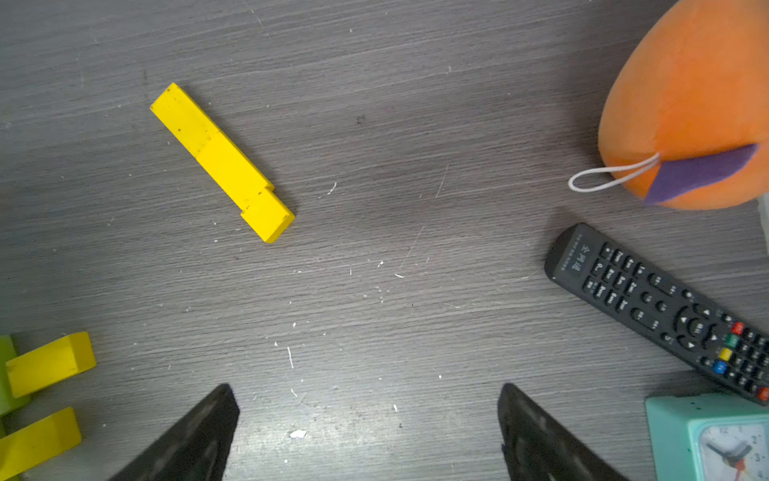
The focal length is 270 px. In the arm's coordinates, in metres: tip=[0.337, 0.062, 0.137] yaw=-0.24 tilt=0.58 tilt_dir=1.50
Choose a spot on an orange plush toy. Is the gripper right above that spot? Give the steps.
Orange plush toy: at (687, 102)
Spot straight below the gripper: (390, 327)
Gap right in the image: about 0.156 m
Gap up in the image: about 0.124 m
Image right, in the arm's axes = (cos(yaw), sin(yaw)) = (cos(-0.24), sin(-0.24)) = (0.971, -0.238)
Image up, in the arm's axes = (-sin(yaw), cos(yaw)) = (0.238, 0.971)
Move = gap right * image right + gap up * image up = 0.156 * (0.971, -0.238) + 0.124 * (0.238, 0.971) = (0.181, 0.083) m
Goal = tip + move = (0.337, 0.062) + (0.181, 0.083) = (0.518, 0.145) m
Distance to move = sqrt(0.181^2 + 0.083^2) = 0.199 m
Lined up (within 0.02 m)? 0.199 >= 0.02, so no
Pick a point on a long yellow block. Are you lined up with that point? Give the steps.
Long yellow block: at (228, 166)
Spot straight below the gripper: (390, 327)
Gap right in the image: about -0.134 m
Gap up in the image: about 0.121 m
Image right, in the arm's axes = (cos(yaw), sin(yaw)) = (cos(-0.24), sin(-0.24)) = (0.971, -0.238)
Image up, in the arm's axes = (-sin(yaw), cos(yaw)) = (0.238, 0.971)
Move = gap right * image right + gap up * image up = -0.134 * (0.971, -0.238) + 0.121 * (0.238, 0.971) = (-0.101, 0.149) m
Goal = tip + move = (0.337, 0.062) + (-0.101, 0.149) = (0.236, 0.211) m
Distance to move = sqrt((-0.101)^2 + 0.149^2) = 0.180 m
Lined up (within 0.02 m)? 0.180 >= 0.02, so no
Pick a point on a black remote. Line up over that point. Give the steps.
Black remote: at (591, 266)
Spot straight below the gripper: (390, 327)
Gap right in the image: about 0.143 m
Gap up in the image: about 0.046 m
Image right, in the arm's axes = (cos(yaw), sin(yaw)) = (cos(-0.24), sin(-0.24)) = (0.971, -0.238)
Image up, in the arm's axes = (-sin(yaw), cos(yaw)) = (0.238, 0.971)
Move = gap right * image right + gap up * image up = 0.143 * (0.971, -0.238) + 0.046 * (0.238, 0.971) = (0.150, 0.011) m
Goal = tip + move = (0.337, 0.062) + (0.150, 0.011) = (0.487, 0.073) m
Distance to move = sqrt(0.150^2 + 0.011^2) = 0.150 m
Lined up already (within 0.02 m)? 0.150 >= 0.02, so no
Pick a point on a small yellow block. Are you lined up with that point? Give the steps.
Small yellow block: at (62, 358)
Spot straight below the gripper: (390, 327)
Gap right in the image: about -0.272 m
Gap up in the image: about -0.028 m
Image right, in the arm's axes = (cos(yaw), sin(yaw)) = (cos(-0.24), sin(-0.24)) = (0.971, -0.238)
Image up, in the arm's axes = (-sin(yaw), cos(yaw)) = (0.238, 0.971)
Move = gap right * image right + gap up * image up = -0.272 * (0.971, -0.238) + (-0.028) * (0.238, 0.971) = (-0.271, 0.038) m
Goal = tip + move = (0.337, 0.062) + (-0.271, 0.038) = (0.066, 0.100) m
Distance to move = sqrt((-0.271)^2 + 0.038^2) = 0.274 m
Lined up (within 0.02 m)? 0.274 >= 0.02, so no
